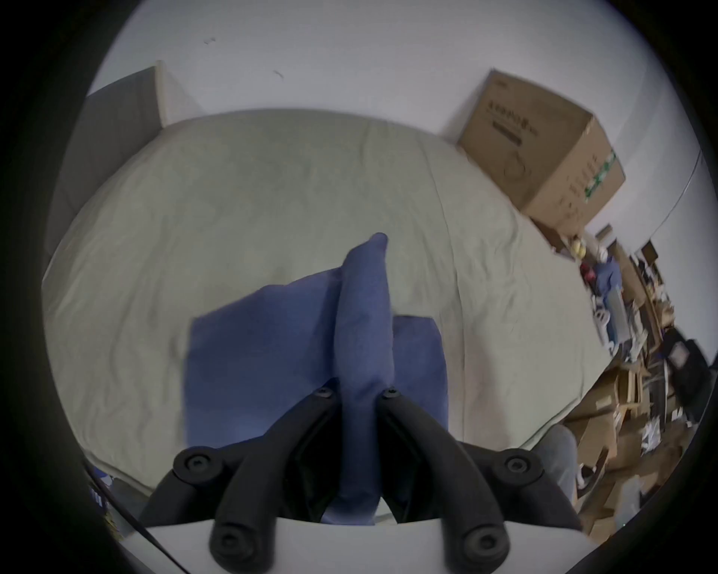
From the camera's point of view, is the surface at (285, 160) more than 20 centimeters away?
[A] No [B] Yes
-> B
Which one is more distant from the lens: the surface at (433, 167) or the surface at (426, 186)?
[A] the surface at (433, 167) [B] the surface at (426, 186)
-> A
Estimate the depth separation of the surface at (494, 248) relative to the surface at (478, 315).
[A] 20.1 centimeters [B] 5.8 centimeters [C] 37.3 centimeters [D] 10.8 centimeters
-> D
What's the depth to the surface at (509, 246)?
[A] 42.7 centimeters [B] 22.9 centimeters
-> A
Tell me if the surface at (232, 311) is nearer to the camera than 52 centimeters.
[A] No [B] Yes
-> B
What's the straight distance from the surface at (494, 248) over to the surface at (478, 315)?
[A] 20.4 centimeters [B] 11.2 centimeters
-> A
